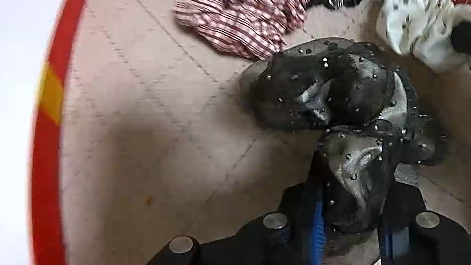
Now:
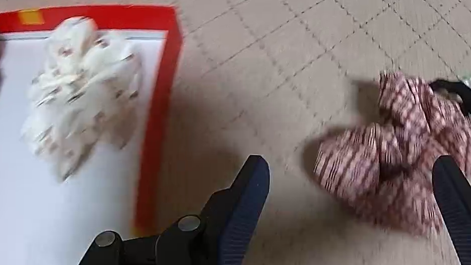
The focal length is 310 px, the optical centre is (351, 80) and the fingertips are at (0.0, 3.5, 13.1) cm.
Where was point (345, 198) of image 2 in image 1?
[196, 25]
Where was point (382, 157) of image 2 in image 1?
out of view
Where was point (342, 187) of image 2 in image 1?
[193, 17]
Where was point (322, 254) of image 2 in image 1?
[184, 80]
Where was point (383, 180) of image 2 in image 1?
[226, 8]
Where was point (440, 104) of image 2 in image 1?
out of view
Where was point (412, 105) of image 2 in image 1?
out of view
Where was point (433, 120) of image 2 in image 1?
out of view
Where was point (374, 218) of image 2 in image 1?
[223, 42]
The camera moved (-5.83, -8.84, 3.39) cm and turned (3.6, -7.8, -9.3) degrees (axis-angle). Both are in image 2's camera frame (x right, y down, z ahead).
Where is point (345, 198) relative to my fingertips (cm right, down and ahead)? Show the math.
Same point in image 1: (196, 25)
Lens distortion: too large to triangulate
Depth by eye ~ 14.3 cm
Right of the camera ~ -0.3 cm
Down from the camera ~ 5.7 cm
Offset = (right, down, depth) - fingertips = (-0.3, 5.7, 14.3) - (0.0, 3.5, 13.1) = (-0.3, 2.2, 1.2) cm
Would closing now pinch that exact spot? no
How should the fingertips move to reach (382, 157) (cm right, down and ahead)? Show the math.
Same point in image 1: out of view, so can't triangulate
Depth by eye ~ 14.2 cm
Right of the camera = (x - centre x) * depth / focal length = (382 - 351) * 14.2 / 310 = 1.4 cm
Down from the camera = (y - centre y) * depth / focal length = (157 - 80) * 14.2 / 310 = 3.5 cm
Offset = (right, down, depth) - fingertips = (1.4, 3.5, 14.2) - (0.0, 3.5, 13.1) = (1.4, 0.0, 1.1) cm
Would closing now pinch that exact spot? maybe
